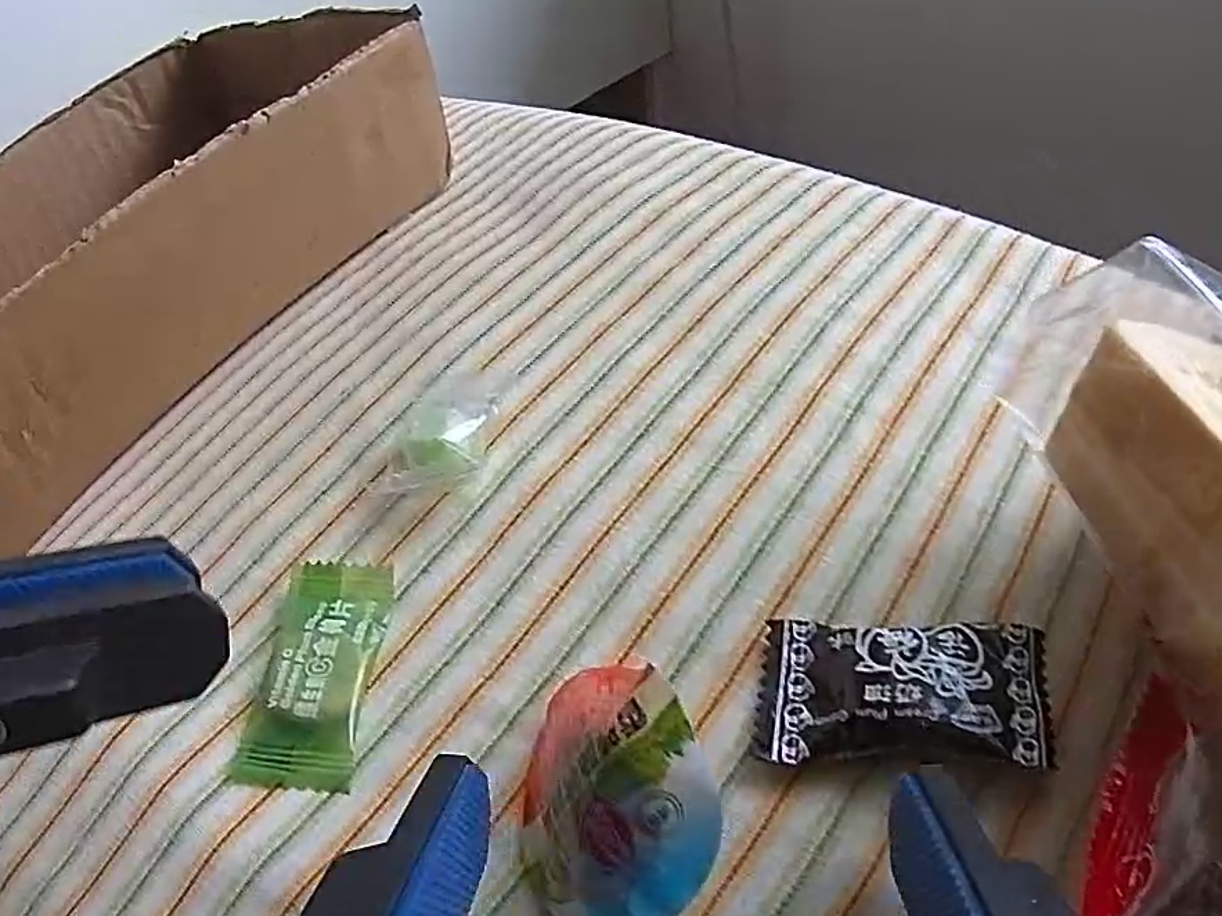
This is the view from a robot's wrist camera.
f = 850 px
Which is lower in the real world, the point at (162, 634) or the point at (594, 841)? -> The point at (594, 841)
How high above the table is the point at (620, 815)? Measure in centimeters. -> 2.1 cm
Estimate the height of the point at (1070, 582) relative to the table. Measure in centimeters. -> 0.0 cm
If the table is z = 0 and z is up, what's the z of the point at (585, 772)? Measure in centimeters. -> 2.2 cm
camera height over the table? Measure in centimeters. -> 13.2 cm
